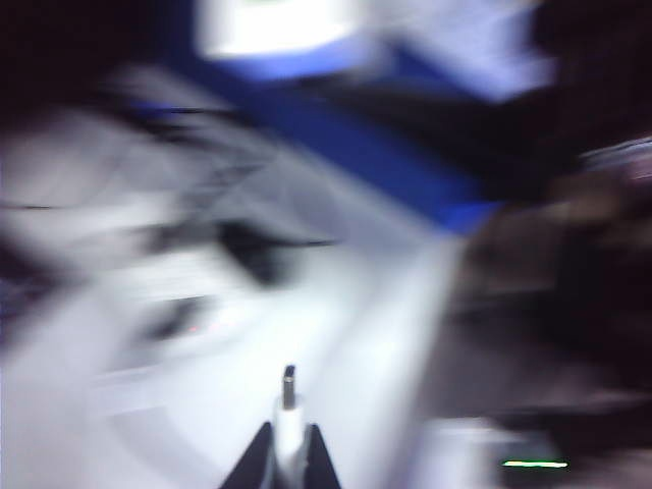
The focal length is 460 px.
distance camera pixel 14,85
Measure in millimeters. roughly 489 millimeters
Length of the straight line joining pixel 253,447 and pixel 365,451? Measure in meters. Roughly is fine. roughly 0.49 meters
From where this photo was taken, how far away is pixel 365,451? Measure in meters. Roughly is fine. roughly 0.53 meters
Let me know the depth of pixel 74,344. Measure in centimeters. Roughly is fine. roughly 42 centimeters
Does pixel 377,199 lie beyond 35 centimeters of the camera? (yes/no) yes
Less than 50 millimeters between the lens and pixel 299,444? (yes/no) no
